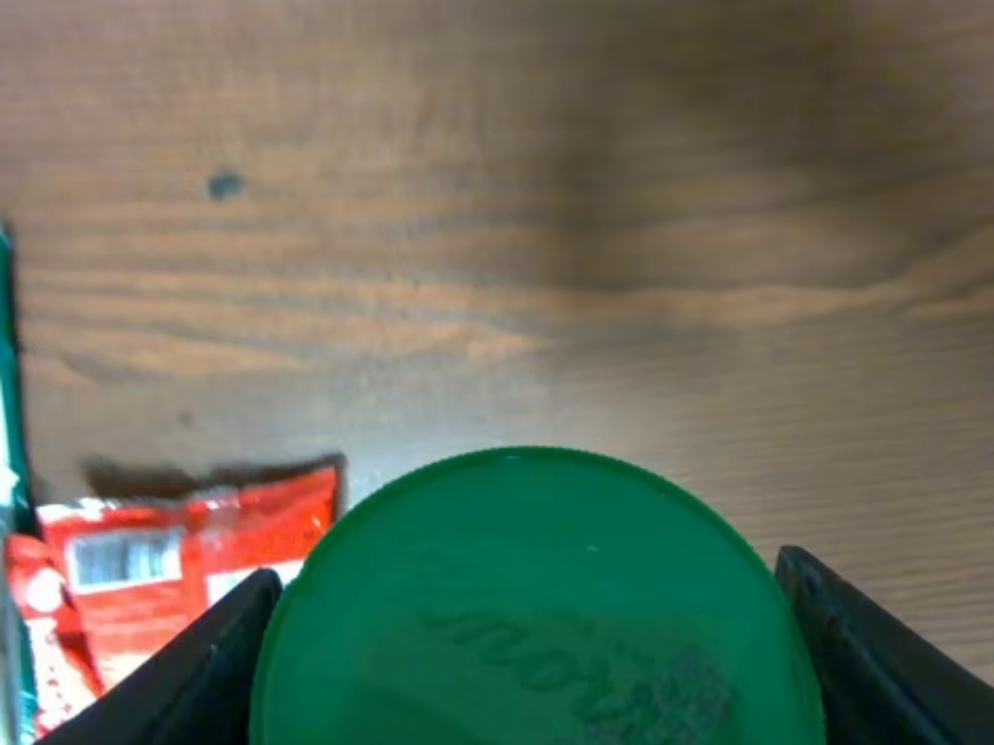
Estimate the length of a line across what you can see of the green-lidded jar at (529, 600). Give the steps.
Real size: about 5.1 cm
Opposite edges: (281, 600), (783, 600)
Size in the image = 783 - 281 = 502 px
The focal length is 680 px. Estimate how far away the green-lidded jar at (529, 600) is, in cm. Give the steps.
Depth = focal length * real size / size in the image = 680 * 5.1 / 502 = 6.9 cm
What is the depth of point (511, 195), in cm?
27.6
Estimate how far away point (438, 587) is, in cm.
6.7
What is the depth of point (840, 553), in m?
0.286
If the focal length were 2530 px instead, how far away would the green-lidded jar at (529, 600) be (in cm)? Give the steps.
Depth = focal length * real size / size in the image = 2530 * 5.1 / 502 = 25.7 cm
